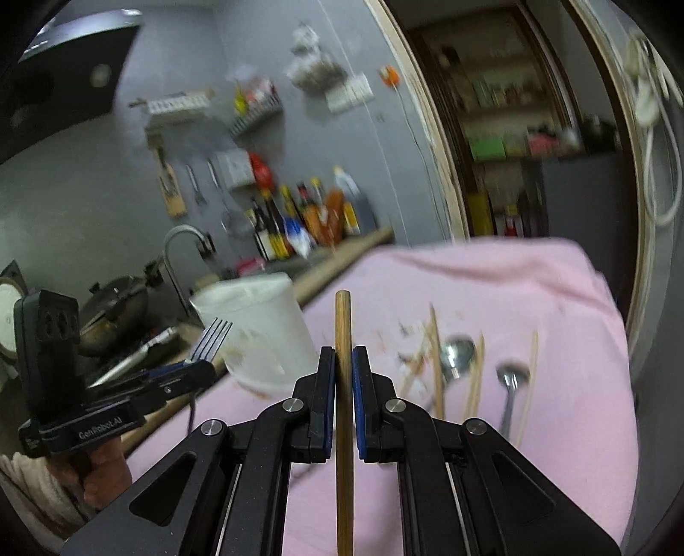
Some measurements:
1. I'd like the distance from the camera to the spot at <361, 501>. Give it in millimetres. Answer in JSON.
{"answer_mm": 144}
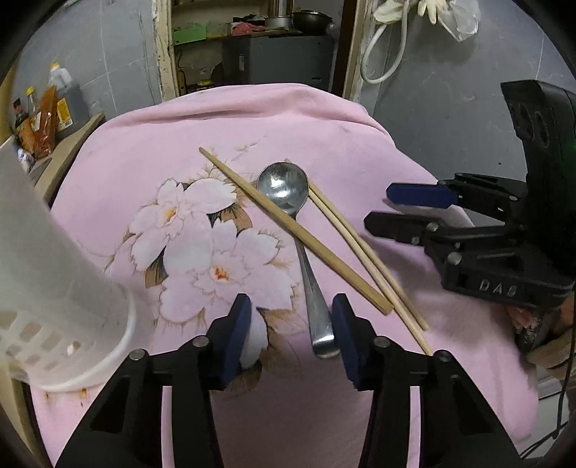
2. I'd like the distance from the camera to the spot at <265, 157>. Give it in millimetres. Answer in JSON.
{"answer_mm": 219}
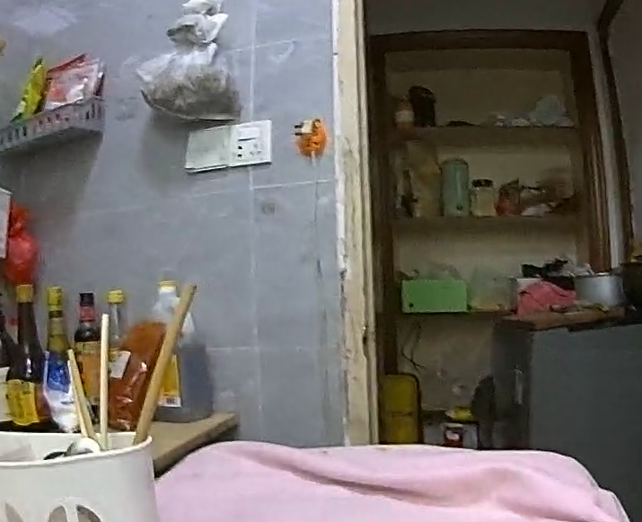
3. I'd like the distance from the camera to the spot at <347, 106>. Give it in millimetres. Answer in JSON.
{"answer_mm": 1015}
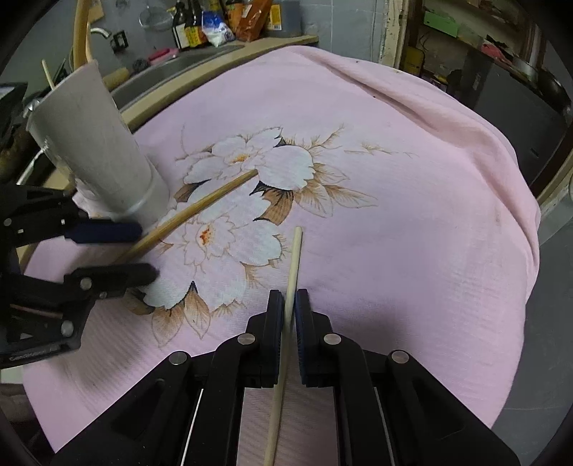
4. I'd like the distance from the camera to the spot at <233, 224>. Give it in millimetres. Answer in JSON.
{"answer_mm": 143}
